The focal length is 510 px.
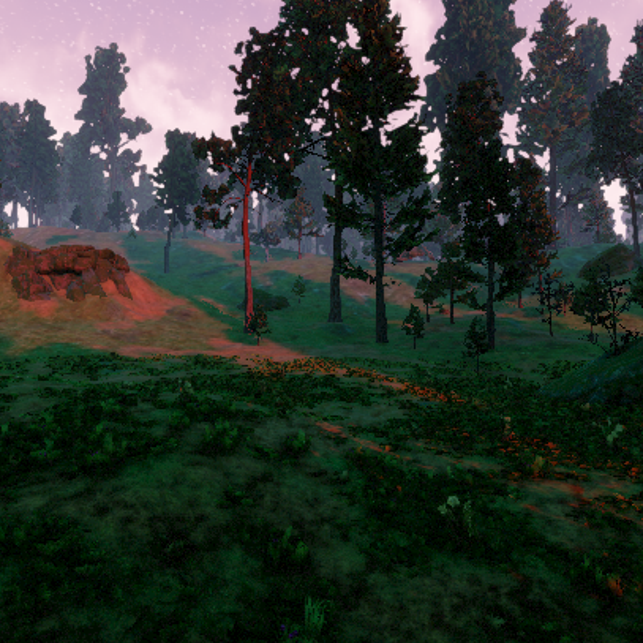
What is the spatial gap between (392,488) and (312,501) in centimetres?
171

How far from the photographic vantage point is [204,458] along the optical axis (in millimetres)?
9777

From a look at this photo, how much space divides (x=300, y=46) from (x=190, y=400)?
48515mm

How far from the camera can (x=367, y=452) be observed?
43.5ft

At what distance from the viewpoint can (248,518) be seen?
852 cm

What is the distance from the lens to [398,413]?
2079 cm

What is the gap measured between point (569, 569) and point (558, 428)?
10.4 metres

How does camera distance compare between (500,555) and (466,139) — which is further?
(466,139)

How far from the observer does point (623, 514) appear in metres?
10.2

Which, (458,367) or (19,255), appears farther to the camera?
(19,255)

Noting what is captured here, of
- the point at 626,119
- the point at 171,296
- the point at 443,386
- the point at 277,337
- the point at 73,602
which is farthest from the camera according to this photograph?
the point at 626,119

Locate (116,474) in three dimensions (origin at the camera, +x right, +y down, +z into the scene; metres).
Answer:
(-3.49, 2.56, 8.44)

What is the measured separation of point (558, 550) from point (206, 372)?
82.8 feet

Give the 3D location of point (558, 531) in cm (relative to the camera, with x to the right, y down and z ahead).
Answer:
(407, 362, 946)

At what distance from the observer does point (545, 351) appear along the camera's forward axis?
130 feet

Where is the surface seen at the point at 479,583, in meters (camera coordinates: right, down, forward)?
(2.17, 3.64, 7.55)

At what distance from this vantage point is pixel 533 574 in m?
7.88

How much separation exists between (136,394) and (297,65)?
4843 cm

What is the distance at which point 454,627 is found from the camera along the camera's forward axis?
6493mm

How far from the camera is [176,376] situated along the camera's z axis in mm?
29516

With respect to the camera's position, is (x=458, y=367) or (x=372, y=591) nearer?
(x=372, y=591)

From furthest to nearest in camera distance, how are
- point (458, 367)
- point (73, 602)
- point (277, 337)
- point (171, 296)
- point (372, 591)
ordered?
1. point (171, 296)
2. point (277, 337)
3. point (458, 367)
4. point (372, 591)
5. point (73, 602)

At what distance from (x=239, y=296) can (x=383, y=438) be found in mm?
56353
